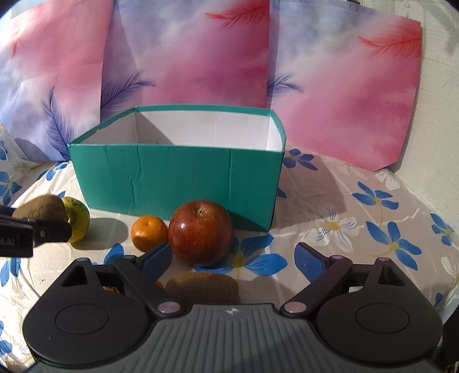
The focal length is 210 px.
Prompt: If a hand at the photo's centre retreats from the orange at (149, 231), does it go right or left?
Response: Right

Prompt: If the photo were a map with north at the top, would the brown kiwi at (190, 288) be north of the orange at (149, 231)?
Response: No

Prompt: If an opening were sized for the red apple at (201, 232) but the teal box at (150, 159) needed to pass through, would it be too wide or too narrow?
Response: Too narrow

Prompt: For someone being photographed and looking back at this camera, is the teal box at (150, 159) on their right or left?
Response: Right

